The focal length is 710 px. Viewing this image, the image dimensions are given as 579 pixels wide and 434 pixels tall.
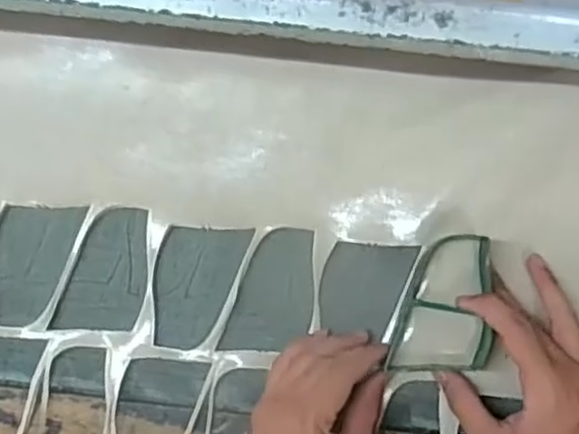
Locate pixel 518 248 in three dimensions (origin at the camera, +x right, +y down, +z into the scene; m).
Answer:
(0.163, 0.022, 0.499)

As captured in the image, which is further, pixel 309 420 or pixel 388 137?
pixel 388 137

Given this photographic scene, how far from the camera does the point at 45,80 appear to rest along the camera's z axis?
1.733 ft

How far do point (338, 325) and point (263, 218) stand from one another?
0.093 metres

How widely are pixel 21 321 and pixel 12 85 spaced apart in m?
0.175

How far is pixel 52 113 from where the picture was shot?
1.726 ft

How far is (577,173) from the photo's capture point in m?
0.504

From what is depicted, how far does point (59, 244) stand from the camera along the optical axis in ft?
1.685

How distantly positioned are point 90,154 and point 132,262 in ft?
0.280

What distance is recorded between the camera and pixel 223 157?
51.4 cm

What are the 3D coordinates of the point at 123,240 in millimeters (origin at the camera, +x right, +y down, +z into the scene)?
(-121, 17, 514)

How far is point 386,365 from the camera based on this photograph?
1.556ft

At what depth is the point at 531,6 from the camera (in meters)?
0.419

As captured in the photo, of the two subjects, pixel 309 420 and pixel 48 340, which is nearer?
pixel 309 420

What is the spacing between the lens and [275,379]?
469 millimetres

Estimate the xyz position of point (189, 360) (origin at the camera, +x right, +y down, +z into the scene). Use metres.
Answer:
(-0.069, 0.100, 0.490)

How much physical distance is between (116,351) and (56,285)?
6.6 centimetres

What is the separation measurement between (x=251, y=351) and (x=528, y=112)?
26.2 centimetres

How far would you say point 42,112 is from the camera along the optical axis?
526mm

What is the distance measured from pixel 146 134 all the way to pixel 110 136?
0.027 metres
